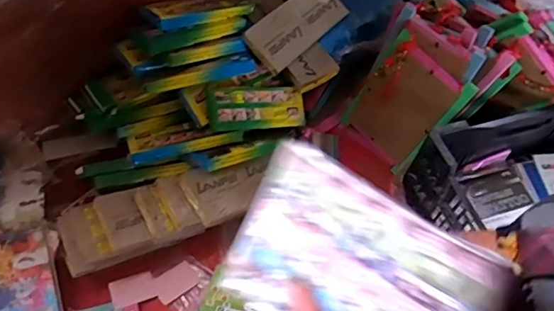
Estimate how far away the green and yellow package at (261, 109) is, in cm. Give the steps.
Edges: (207, 109), (304, 108)
Real size ≈ 16.4 cm
Apparent size = √((304 − 207)² + (109 − 108)²) = 97 px
Focal length ≈ 490 px
Distance from the camera = focal length × real size / apparent size = 490 × 16.4 / 97 = 82.8 cm
